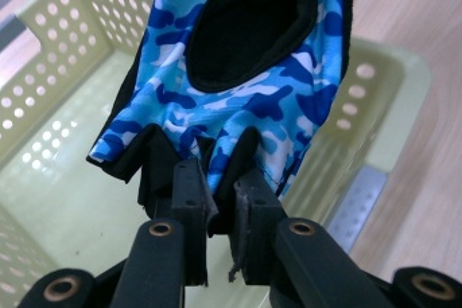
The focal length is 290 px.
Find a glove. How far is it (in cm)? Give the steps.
Location: (228, 90)
Edge pixels: (134, 57), (312, 134)
Size in the image = sqrt((312 - 134)**2 + (134 - 57)**2) = 194 px
Physical size ~ 6.3 cm
Distance from the camera = focal length * physical size / size in the image = 290 * 6.3 / 194 = 9.4 cm
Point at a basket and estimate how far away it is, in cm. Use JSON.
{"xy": [26, 213], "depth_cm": 24.6}
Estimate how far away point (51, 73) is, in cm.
28.7
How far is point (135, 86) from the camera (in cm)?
9.8
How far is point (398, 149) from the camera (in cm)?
12.0
